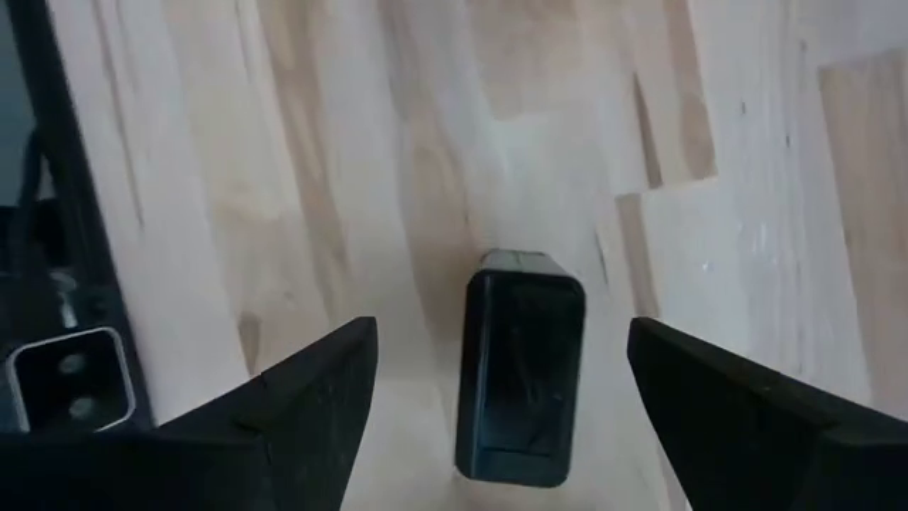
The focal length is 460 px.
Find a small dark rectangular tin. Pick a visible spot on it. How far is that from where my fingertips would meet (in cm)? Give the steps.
Where the fingertips would meet: pixel (508, 336), depth ≈ 10.9 cm
Small dark rectangular tin: pixel (521, 365), depth ≈ 11.9 cm
Ahead = object depth − fingertip depth = 11.9 − 10.9 = 1.0 cm
Right of the fingertips ≈ 0.4 cm
Down from the fingertips ≈ 0.9 cm
Straight-line distance = √(ahead² + right² + down²) = √(1.0² + 0.4² + 0.9²) = 1.4 cm
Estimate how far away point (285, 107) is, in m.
0.203
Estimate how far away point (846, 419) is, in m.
0.060
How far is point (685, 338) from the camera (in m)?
0.092
